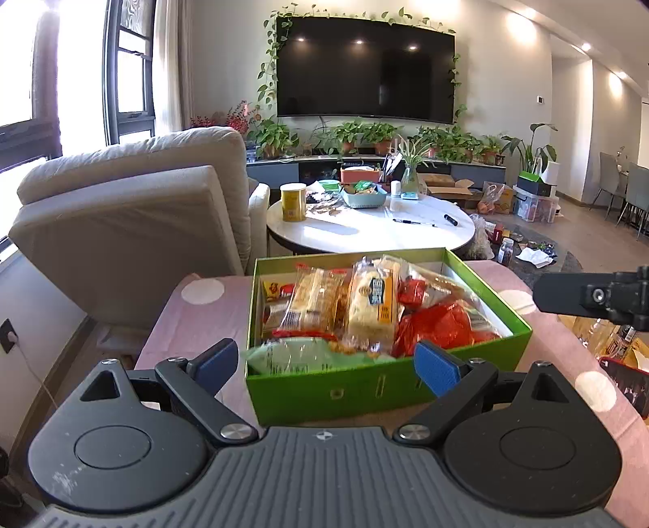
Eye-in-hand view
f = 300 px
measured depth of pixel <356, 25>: 1.92 m
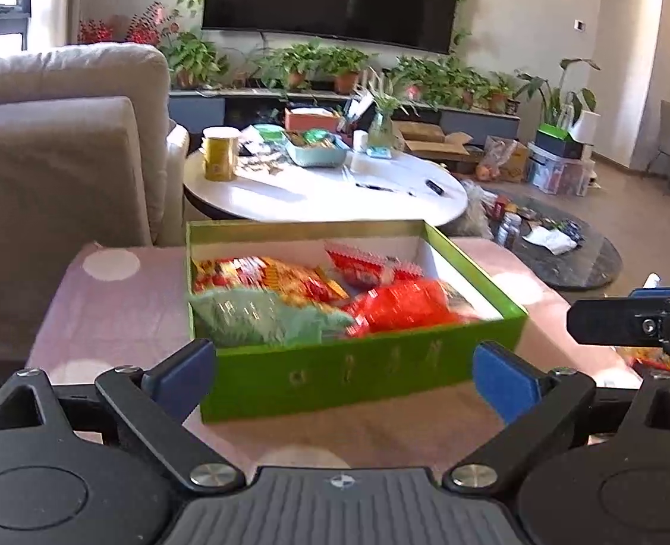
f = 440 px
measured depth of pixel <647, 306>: 0.12 m
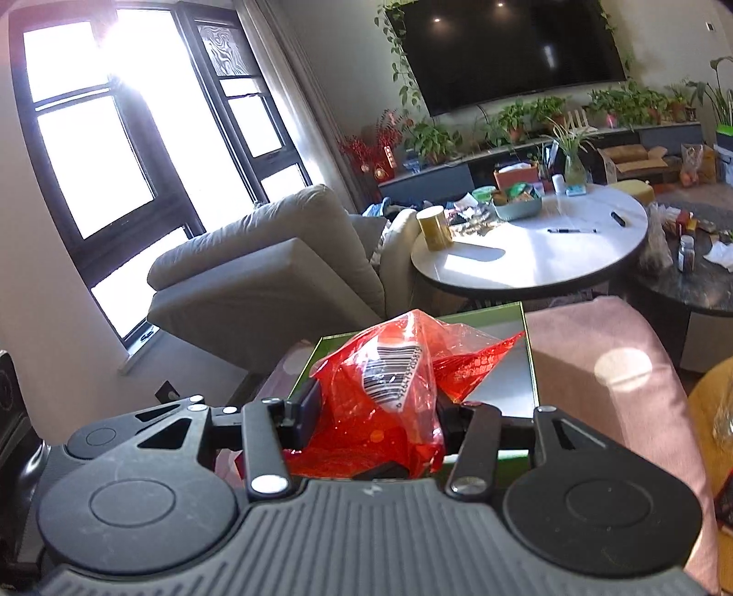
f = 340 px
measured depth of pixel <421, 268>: 0.94 m
